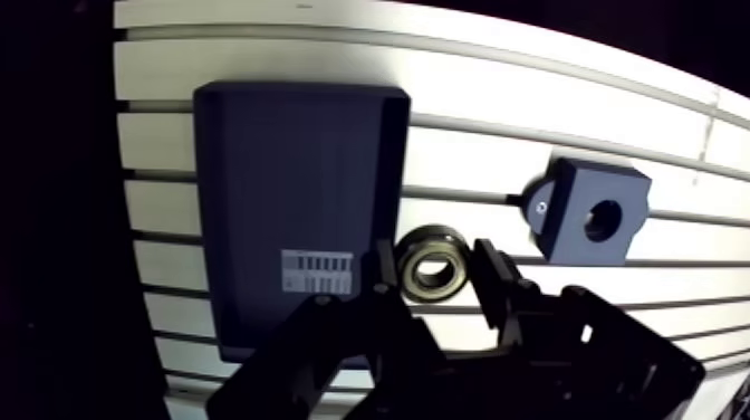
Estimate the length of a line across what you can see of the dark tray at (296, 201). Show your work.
True size ≈ 12.6 cm
Edge pixels: (201, 221), (396, 221)
Size in pixels = 396 − 201 = 195 px
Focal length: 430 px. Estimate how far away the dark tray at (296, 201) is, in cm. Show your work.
Distance = focal length × true size ÷ size in pixels = 430 × 12.6 ÷ 195 = 27.8 cm
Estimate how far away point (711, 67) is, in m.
0.250
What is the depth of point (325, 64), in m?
0.252
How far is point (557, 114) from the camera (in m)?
0.268
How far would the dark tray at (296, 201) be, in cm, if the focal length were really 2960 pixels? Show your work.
Distance = focal length × true size ÷ size in pixels = 2960 × 12.6 ÷ 195 = 191.3 cm
